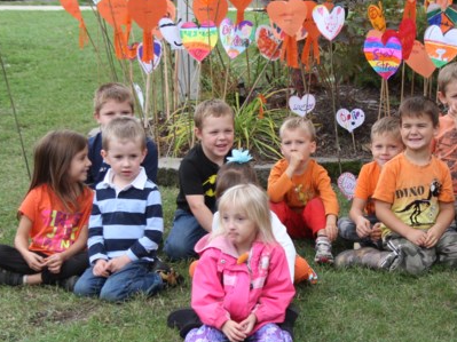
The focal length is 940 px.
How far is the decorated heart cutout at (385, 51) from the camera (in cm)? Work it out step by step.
Edge pixels: (387, 29), (387, 79)
True span: about 30.2 cm
Span in the image = 79 - 29 = 50 px
Distance from the camera = focal length * true span / span in the image = 940 * 30.2 / 50 = 567.8 cm
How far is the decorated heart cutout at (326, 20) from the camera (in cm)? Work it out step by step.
Edge pixels: (328, 4), (328, 40)
True span: about 22.5 cm
Span in the image = 40 - 4 = 36 px
Distance from the camera = focal length * true span / span in the image = 940 * 22.5 / 36 = 587.5 cm
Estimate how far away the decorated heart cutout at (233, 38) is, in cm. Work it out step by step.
Edge pixels: (229, 18), (229, 58)
True span: about 25.8 cm
Span in the image = 58 - 18 = 40 px
Distance from the camera = focal length * true span / span in the image = 940 * 25.8 / 40 = 606.3 cm
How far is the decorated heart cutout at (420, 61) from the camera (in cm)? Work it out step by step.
Edge pixels: (413, 42), (432, 75)
True span: about 23.6 cm
Span in the image = sqrt((432 - 413)^2 + (75 - 42)^2) = 38 px
Distance from the camera = focal length * true span / span in the image = 940 * 23.6 / 38 = 583.8 cm
